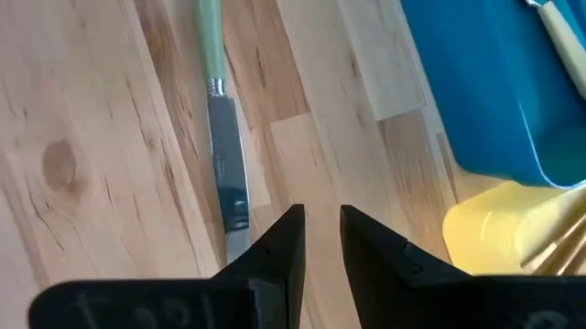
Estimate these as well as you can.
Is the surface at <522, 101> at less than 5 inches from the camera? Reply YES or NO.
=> NO
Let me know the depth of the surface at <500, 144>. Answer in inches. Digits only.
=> 7.0
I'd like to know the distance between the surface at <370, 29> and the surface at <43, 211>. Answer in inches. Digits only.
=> 9.3
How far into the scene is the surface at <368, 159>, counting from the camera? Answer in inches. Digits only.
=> 8.2
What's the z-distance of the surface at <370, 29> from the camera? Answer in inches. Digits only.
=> 8.4
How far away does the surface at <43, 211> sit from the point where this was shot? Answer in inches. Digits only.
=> 6.5
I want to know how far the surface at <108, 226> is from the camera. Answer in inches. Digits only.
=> 6.8
